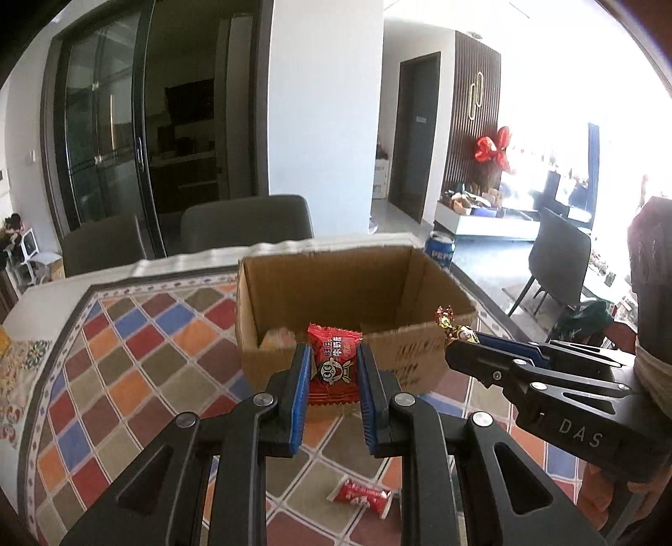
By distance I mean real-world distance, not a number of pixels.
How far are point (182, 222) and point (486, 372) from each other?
28.52 inches

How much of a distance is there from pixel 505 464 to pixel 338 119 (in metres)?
1.43

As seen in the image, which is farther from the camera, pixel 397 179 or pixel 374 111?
pixel 397 179

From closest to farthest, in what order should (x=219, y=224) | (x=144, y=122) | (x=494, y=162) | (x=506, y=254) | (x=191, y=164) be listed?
(x=219, y=224) < (x=144, y=122) < (x=494, y=162) < (x=506, y=254) < (x=191, y=164)

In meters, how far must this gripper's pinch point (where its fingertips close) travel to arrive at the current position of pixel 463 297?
0.19

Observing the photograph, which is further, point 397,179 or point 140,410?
point 397,179

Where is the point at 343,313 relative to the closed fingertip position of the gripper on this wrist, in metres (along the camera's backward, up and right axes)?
(-0.246, -0.007, 0.015)

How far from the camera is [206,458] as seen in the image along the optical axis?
0.197 feet

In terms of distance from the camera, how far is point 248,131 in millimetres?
1154

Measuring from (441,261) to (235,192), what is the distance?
1358 mm

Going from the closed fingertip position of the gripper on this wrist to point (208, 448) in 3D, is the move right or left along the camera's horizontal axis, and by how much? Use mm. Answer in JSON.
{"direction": "left", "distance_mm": 38}

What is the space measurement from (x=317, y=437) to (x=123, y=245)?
0.79m

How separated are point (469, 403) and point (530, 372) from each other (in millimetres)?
259

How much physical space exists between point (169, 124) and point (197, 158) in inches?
28.17

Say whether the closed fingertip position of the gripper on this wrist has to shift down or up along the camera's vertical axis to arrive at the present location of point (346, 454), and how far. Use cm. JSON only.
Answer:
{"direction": "down", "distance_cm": 15.6}

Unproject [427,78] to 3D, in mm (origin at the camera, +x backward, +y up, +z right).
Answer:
(-2103, 2366, 1084)

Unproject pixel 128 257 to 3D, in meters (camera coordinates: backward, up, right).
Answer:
(-0.625, 0.088, -0.645)

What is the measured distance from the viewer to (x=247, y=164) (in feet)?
4.30

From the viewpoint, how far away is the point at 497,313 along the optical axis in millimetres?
452

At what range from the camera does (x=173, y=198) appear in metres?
2.75

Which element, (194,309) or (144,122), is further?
(144,122)

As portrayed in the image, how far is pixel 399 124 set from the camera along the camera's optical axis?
2.89 m

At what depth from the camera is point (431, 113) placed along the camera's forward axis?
2334 millimetres

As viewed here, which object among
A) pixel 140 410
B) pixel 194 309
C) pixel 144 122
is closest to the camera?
pixel 140 410

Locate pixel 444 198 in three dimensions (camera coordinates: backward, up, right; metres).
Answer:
(-2.291, 0.856, 1.099)

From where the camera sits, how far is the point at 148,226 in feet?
4.09

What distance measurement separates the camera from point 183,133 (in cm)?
250.0
